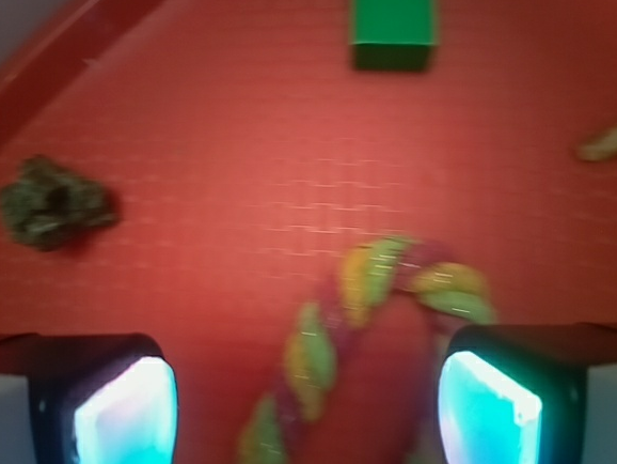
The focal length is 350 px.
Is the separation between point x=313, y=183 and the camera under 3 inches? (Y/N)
N

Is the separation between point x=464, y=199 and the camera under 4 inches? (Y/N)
N

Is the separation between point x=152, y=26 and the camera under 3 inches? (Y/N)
N

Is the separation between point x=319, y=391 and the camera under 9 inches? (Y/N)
Y

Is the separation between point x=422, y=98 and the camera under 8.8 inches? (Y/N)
Y

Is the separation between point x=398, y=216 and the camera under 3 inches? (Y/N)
N

